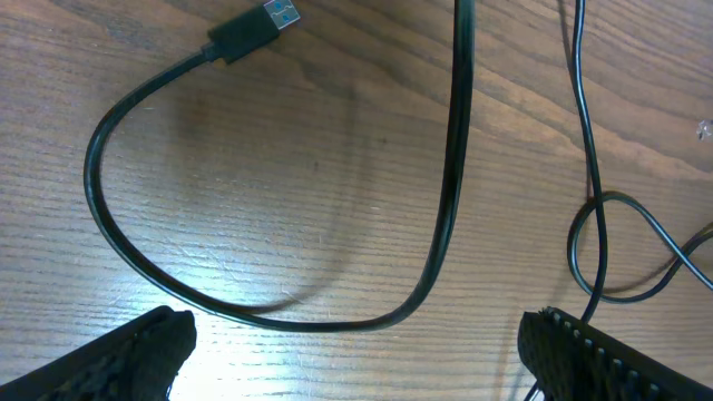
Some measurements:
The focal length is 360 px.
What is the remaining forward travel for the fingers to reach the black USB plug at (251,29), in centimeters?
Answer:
Around 10.4 cm
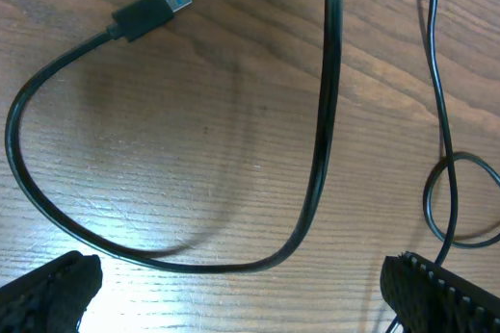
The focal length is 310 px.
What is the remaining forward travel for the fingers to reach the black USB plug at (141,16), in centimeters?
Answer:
Around 10.3 cm
